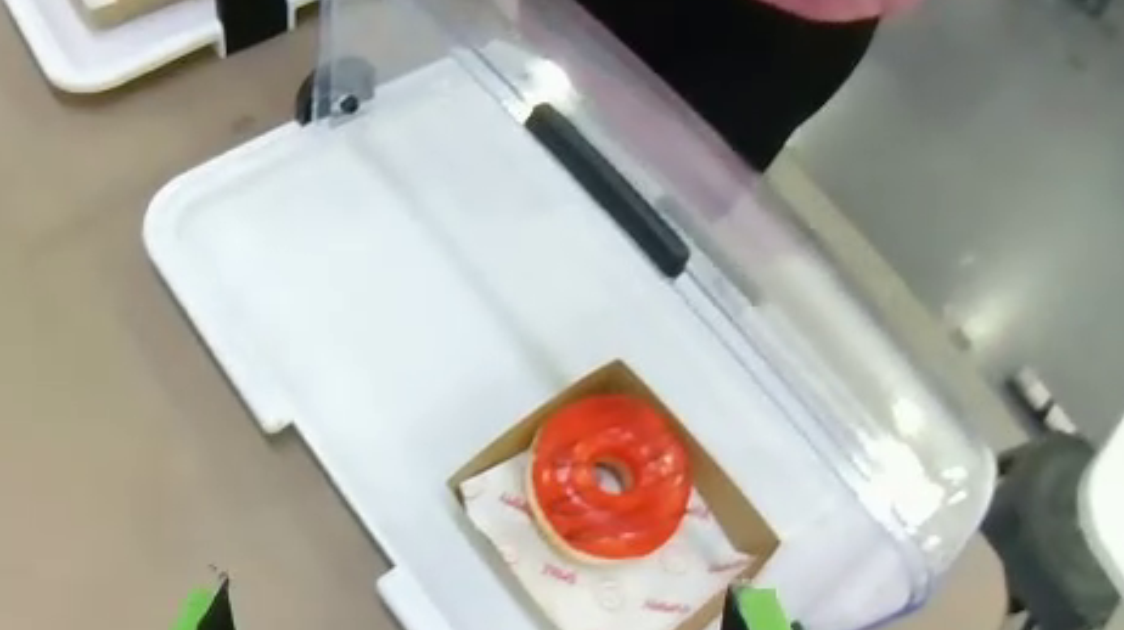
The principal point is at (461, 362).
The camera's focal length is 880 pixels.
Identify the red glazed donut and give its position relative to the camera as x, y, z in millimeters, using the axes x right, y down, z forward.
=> 76, 40, 469
